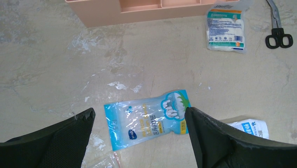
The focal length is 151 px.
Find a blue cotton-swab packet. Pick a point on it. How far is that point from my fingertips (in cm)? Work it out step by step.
Where the fingertips would meet: pixel (142, 110), depth ≈ 14.8 cm
Blue cotton-swab packet: pixel (147, 119), depth ≈ 29.9 cm
Ahead = object depth − fingertip depth = 29.9 − 14.8 = 15.1 cm
Right of the fingertips ≈ 0.1 cm
Down from the fingertips ≈ 4.2 cm
Distance = √(ahead² + right² + down²) = √(15.1² + 0.1² + 4.2²) = 15.7 cm
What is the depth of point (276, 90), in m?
0.336
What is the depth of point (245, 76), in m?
0.335
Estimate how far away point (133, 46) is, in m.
0.325
